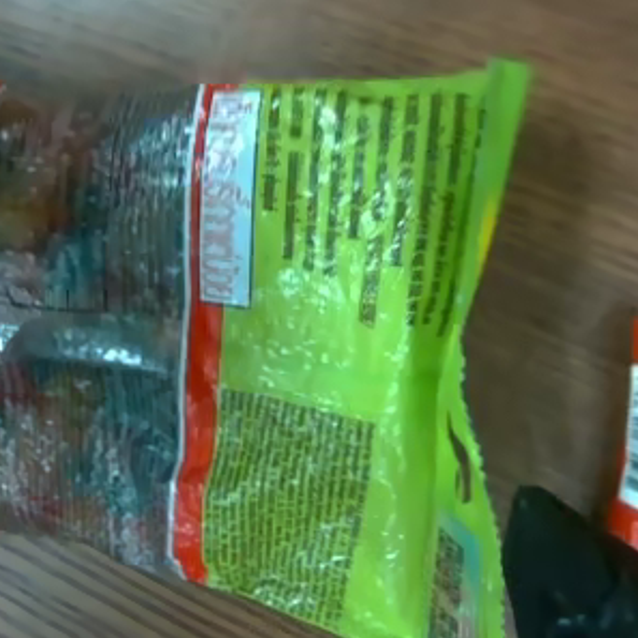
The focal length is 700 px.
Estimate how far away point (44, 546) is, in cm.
22.2
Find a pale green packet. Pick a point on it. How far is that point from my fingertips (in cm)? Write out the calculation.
Where the fingertips would meet: at (239, 517), depth ≈ 9.5 cm
Pale green packet: at (211, 243), depth ≈ 15.8 cm
Ahead = object depth - fingertip depth = 15.8 - 9.5 = 6.3 cm
Right of the fingertips ≈ -0.6 cm
Down from the fingertips ≈ -3.9 cm
Distance = sqrt(ahead^2 + right^2 + down^2) = sqrt(6.3^2 + (-0.6)^2 + (-3.9)^2) = 7.4 cm
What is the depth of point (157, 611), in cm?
21.2
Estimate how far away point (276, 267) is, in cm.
15.6
